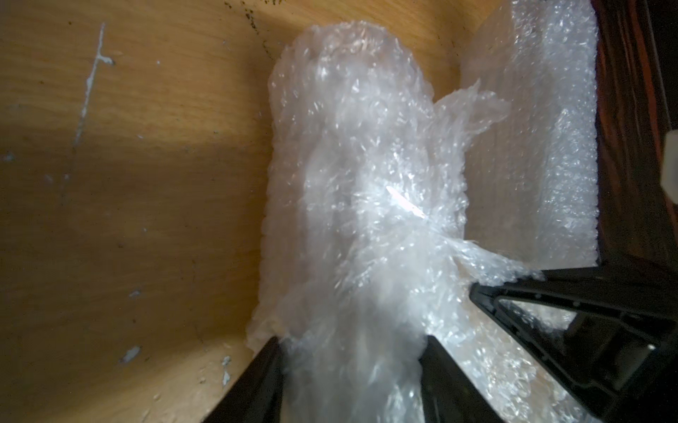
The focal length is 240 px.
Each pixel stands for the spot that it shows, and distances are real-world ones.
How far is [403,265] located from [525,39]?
23.1cm

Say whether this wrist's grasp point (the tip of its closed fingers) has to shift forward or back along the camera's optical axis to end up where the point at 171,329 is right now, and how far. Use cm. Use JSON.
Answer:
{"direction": "forward", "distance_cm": 1.9}

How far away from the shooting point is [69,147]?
101mm

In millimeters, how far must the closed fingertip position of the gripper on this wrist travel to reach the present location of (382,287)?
33

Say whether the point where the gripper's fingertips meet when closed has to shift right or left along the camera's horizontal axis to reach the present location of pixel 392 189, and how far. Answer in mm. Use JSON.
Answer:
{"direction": "right", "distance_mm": 18}

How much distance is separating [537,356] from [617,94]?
578 millimetres

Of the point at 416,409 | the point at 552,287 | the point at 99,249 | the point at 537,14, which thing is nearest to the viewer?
the point at 416,409

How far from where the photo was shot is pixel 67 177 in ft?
0.329

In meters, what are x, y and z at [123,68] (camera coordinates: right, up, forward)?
(-0.106, 0.065, 0.114)

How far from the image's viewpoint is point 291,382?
0.077 metres

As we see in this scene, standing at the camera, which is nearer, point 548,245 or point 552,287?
point 552,287

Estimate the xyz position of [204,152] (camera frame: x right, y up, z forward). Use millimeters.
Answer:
(-76, 31, 130)

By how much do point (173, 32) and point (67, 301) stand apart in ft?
0.427

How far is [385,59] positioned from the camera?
0.095 meters

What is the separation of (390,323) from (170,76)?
0.507 feet

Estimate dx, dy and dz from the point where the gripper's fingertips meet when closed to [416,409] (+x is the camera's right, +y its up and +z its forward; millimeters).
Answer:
(24, -11, -17)

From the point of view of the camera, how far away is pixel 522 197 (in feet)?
0.655

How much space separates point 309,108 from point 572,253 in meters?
0.241

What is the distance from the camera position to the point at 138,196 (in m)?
0.112

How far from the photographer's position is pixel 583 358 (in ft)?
0.402

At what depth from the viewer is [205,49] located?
0.446 feet

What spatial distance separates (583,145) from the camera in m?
0.190

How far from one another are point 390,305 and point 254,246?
9.2 centimetres

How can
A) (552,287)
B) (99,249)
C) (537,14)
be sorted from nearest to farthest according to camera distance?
(99,249)
(552,287)
(537,14)

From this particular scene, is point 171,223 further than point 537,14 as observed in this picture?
No

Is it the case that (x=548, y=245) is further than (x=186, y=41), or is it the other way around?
(x=548, y=245)

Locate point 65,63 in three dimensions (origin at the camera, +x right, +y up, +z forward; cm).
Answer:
(-12.1, 6.1, 10.3)
